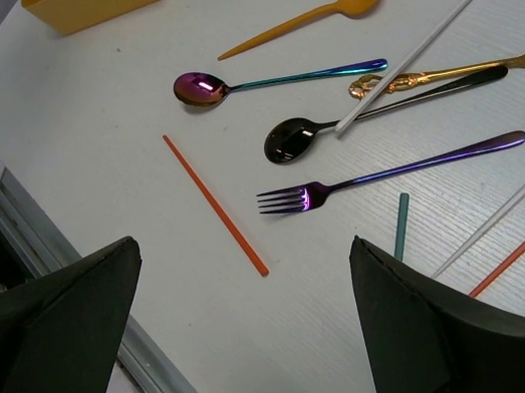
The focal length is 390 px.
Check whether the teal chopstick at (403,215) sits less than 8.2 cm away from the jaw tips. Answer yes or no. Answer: No.
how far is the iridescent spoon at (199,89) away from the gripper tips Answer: The gap from the gripper tips to the iridescent spoon at (199,89) is around 28.0 cm.
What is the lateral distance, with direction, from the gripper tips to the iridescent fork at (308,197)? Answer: The off-center distance of the iridescent fork at (308,197) from the gripper centerline is 4.6 cm right.
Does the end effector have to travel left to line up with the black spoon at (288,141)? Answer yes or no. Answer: No.
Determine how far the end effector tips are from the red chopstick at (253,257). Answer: The red chopstick at (253,257) sits 20.2 cm from the gripper's fingertips.
